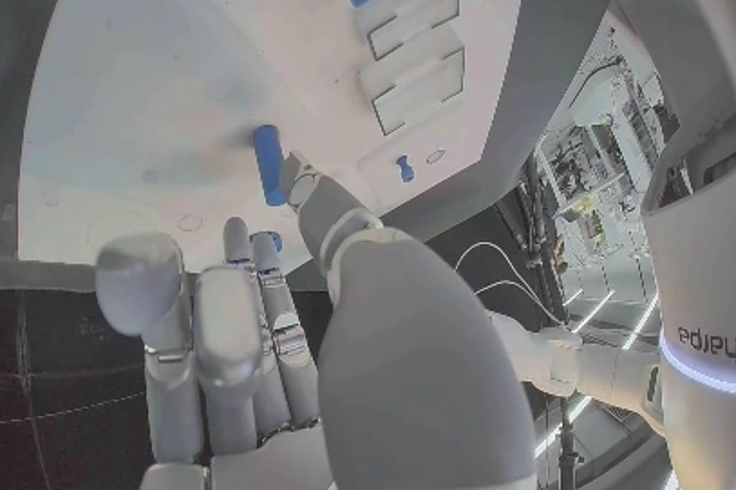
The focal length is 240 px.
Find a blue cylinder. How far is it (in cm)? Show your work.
Pixel: (268, 150)
Endpoints: (263, 125), (278, 205)
Apparent size = √((278 - 263)² + (205 - 125)²) = 81 px
Actual size ≈ 4.4 cm
Distance from the camera = focal length × actual size / apparent size = 240 × 4.4 / 81 = 13.0 cm
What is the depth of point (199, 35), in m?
0.08
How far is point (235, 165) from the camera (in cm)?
16.1
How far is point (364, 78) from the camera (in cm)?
13.1
